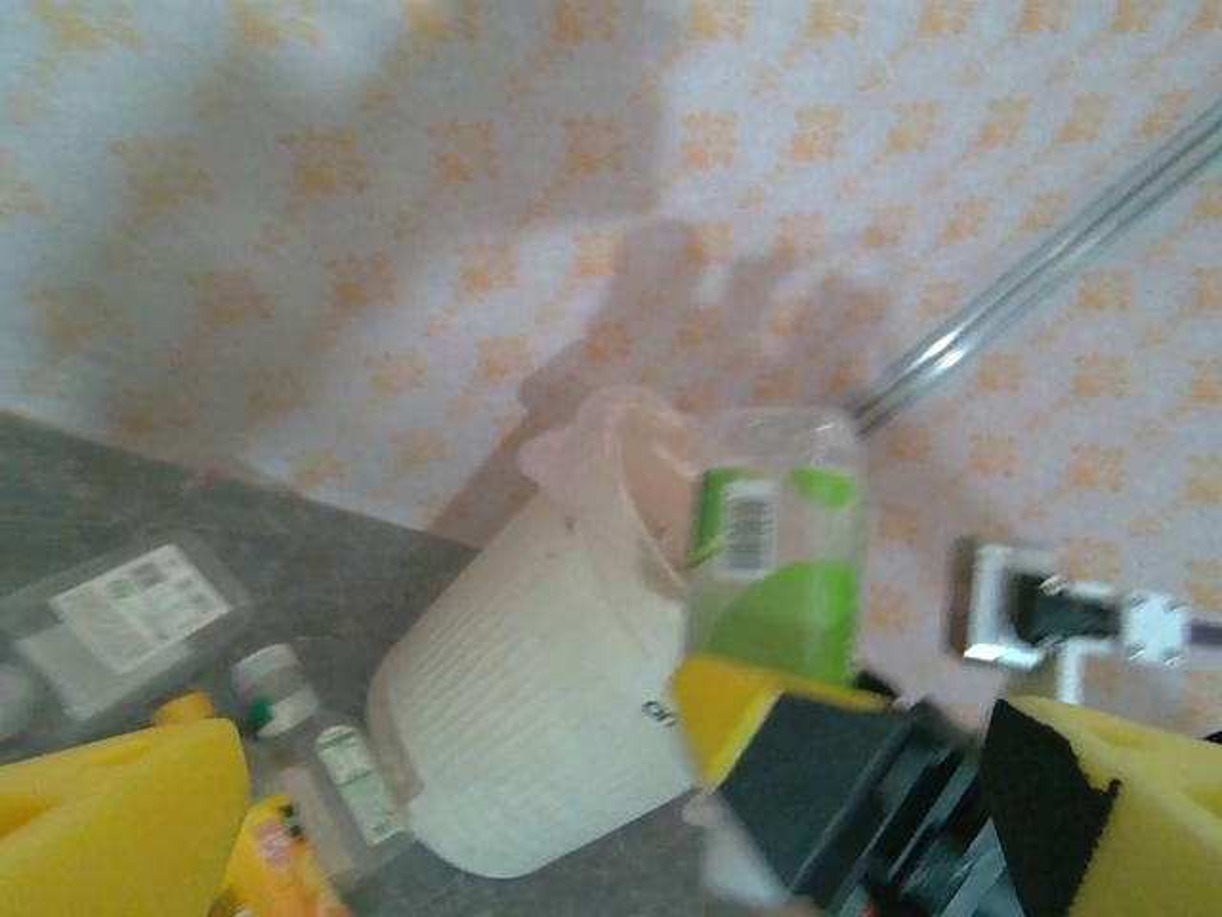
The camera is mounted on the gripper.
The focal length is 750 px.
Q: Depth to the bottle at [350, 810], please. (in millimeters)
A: Depth: 457 mm.
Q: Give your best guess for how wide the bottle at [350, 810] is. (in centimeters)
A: About 5.5 cm, judging by the image.
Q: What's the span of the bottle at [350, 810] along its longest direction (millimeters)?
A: Probably 160 mm.
